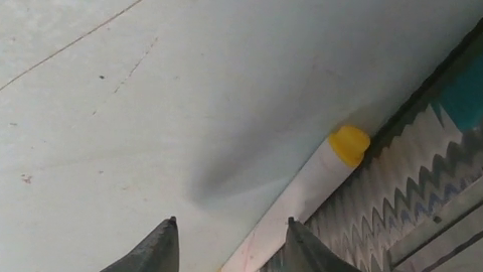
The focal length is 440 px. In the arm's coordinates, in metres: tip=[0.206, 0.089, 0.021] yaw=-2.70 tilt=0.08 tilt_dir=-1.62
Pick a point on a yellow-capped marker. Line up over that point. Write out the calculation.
Yellow-capped marker: pixel (337, 156)
Spot straight below the gripper: (230, 195)
Error right in the picture ≈ 0.033 m
Error up in the picture ≈ 0.028 m
Picture right, in the arm's axes = (cos(yaw), sin(yaw)) = (cos(-2.70), sin(-2.70)) = (-0.904, -0.427)
Picture up, in the arm's axes = (-sin(yaw), cos(yaw)) = (0.427, -0.904)
Move = error right × picture right + error up × picture up = 0.033 × (-0.904, -0.427) + 0.028 × (0.427, -0.904) = (-0.018, -0.039) m
Goal = tip + move = (0.206, 0.089) + (-0.018, -0.039) = (0.188, 0.050) m
Length of the move = √((-0.018)² + (-0.039)²) = 0.043 m
Lined up before the move (within 0.02 m)? 0.043 ≥ 0.02, so no
